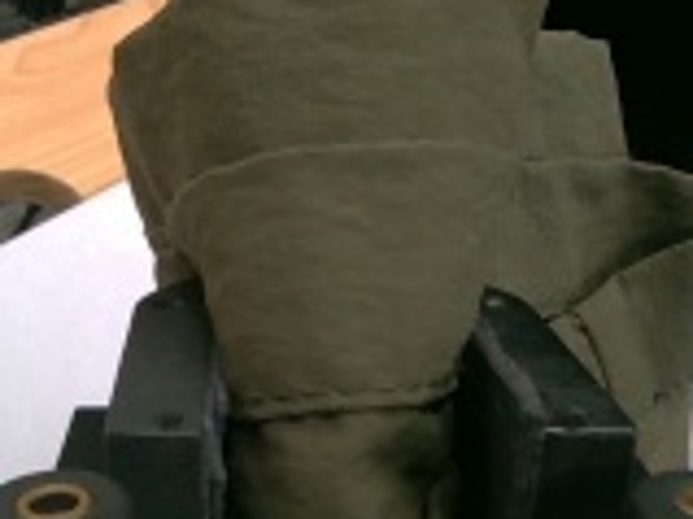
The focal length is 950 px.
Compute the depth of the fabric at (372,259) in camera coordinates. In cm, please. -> The scene depth at the fabric at (372,259) is 9.1 cm.
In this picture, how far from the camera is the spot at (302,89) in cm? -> Seen from the camera, the spot at (302,89) lies at a depth of 9.3 cm.
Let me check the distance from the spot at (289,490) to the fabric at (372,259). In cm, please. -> The segment joining the spot at (289,490) and the fabric at (372,259) has a length of 2.3 cm.
